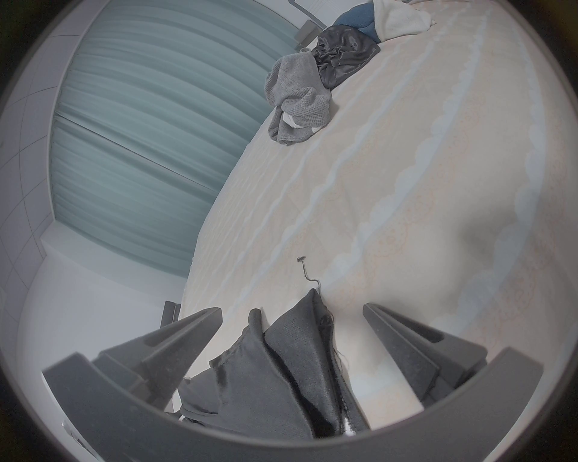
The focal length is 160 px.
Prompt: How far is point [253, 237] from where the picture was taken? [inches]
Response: 10.1in

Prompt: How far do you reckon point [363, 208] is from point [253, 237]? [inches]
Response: 7.4in

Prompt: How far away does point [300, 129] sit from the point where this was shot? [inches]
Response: 9.5in

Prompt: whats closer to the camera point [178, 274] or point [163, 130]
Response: Point [163, 130]

